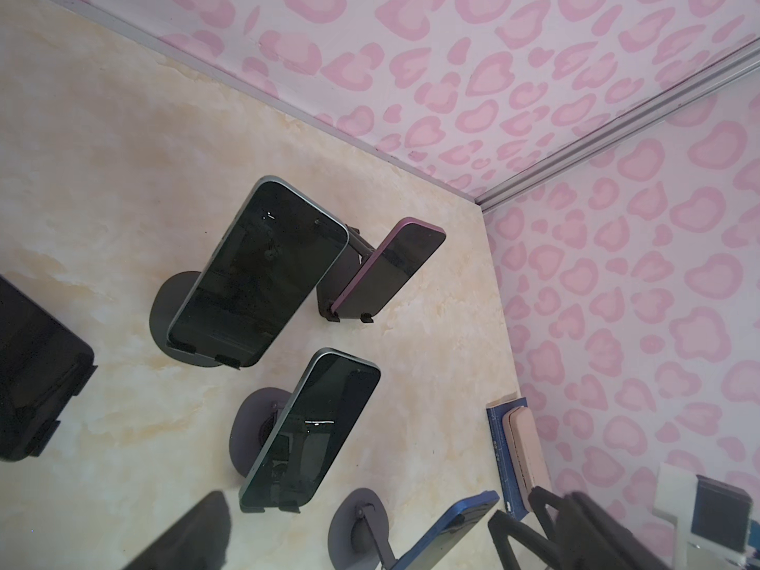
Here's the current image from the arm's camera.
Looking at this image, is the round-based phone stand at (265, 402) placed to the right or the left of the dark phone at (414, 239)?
Left.
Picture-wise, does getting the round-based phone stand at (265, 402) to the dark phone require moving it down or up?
Up.
